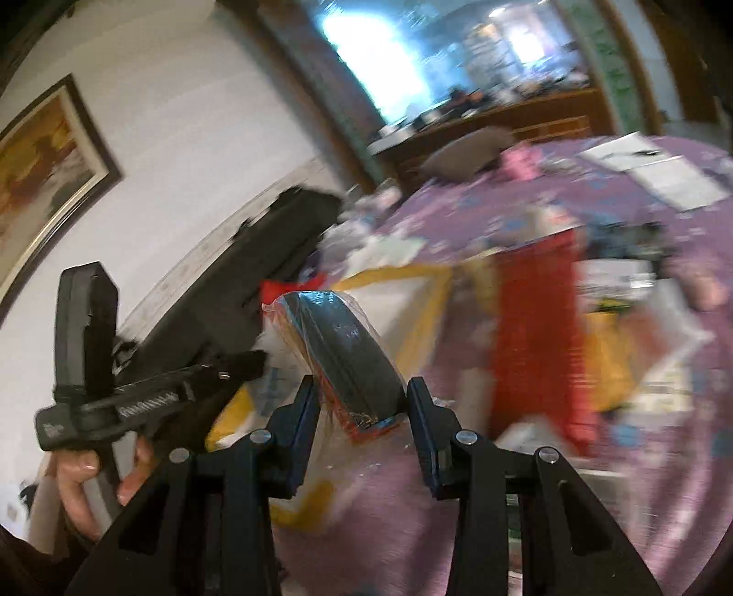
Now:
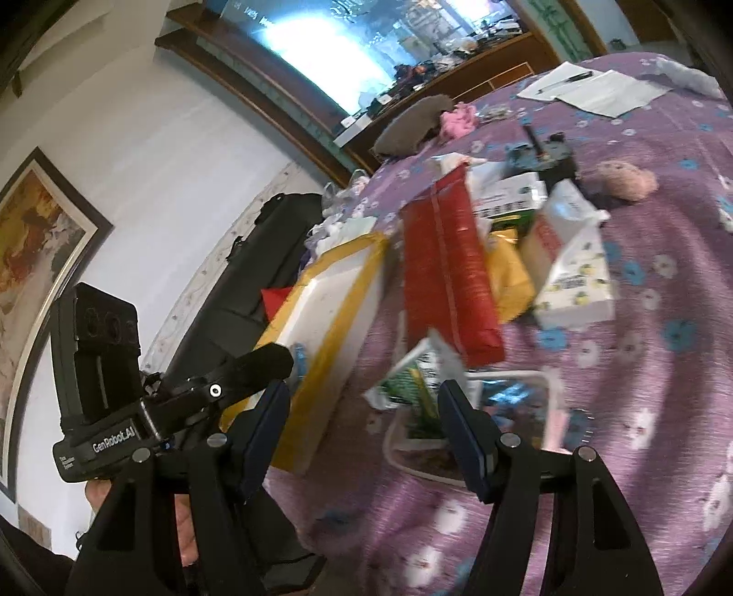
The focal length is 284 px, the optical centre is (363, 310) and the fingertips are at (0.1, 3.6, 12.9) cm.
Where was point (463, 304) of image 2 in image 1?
[562, 390]
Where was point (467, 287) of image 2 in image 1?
[571, 375]
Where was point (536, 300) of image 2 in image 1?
[629, 400]
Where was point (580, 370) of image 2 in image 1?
[647, 469]
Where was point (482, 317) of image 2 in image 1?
[583, 409]
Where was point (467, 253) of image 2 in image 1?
[575, 338]
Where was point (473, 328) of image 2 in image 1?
[570, 420]
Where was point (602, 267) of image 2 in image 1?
[687, 378]
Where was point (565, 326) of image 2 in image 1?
[641, 425]
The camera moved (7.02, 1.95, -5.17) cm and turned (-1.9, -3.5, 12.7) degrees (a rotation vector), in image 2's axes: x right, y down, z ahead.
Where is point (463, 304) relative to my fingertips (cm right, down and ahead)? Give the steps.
Match in image 1: (562, 390)
Lens distortion: too large to triangulate
Depth by eye ≈ 17.6 cm
Right of the camera ≈ 6.5 cm
Down from the camera ≈ -0.4 cm
Offset = (right, down, depth) - fingertips = (6.5, -0.4, 17.6) - (0.1, 3.6, 12.9) = (6.4, -4.0, 4.7) cm
Would the fingertips close on that exact spot? no
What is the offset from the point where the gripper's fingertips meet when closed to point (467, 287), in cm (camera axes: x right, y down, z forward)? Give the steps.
Match in image 1: (571, 375)
Lens distortion: too large to triangulate
Depth by eye ≈ 17.6 cm
Right of the camera ≈ 6.8 cm
Down from the camera ≈ -1.5 cm
Offset = (right, down, depth) - fingertips = (6.8, -1.5, 17.6) - (0.1, 3.6, 12.9) = (6.7, -5.1, 4.7) cm
Would the fingertips close on that exact spot? no
